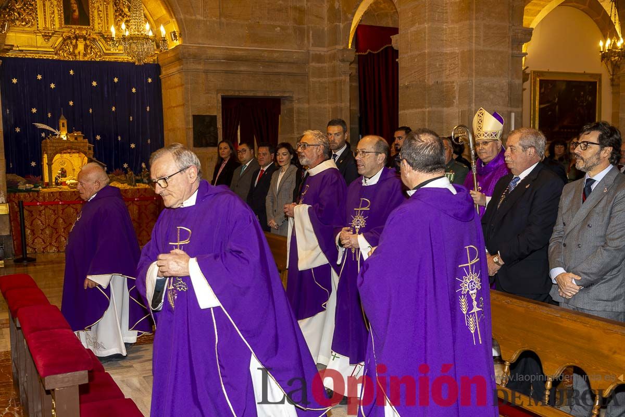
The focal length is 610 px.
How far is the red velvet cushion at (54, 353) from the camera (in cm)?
287.5
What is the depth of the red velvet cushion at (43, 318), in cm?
351.2
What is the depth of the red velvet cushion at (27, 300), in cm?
410.9
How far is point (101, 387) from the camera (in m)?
3.619
